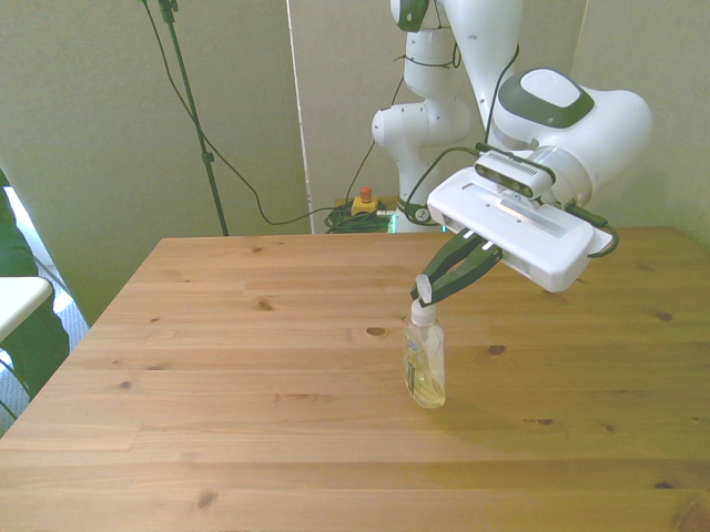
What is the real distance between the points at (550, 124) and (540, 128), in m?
0.011
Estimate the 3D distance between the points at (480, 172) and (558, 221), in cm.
11.8
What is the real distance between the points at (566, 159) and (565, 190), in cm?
3.6
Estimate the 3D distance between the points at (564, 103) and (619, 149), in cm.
7.8
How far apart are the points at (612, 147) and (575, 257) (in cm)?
15.1
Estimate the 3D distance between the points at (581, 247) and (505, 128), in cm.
19.2
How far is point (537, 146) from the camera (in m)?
0.513
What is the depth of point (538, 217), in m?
0.465
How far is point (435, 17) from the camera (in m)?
0.775
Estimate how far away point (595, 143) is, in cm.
47.5
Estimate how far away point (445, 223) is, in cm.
54.3
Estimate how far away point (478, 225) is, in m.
0.486
